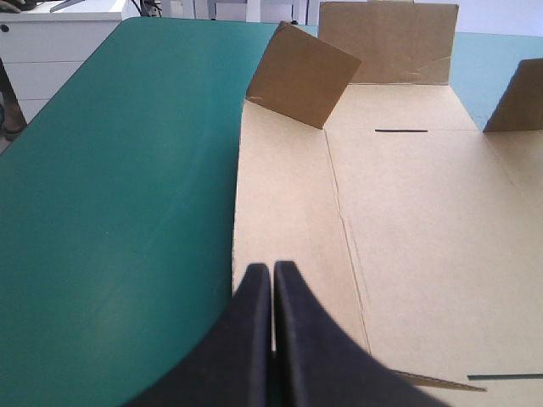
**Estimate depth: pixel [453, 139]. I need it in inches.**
approximately 18.7in

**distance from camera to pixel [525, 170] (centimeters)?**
approximately 43.6cm

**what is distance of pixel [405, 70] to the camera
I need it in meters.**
approximately 0.551m

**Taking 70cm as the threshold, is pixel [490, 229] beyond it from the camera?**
no

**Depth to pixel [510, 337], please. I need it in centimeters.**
approximately 29.6cm

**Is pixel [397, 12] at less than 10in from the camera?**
no

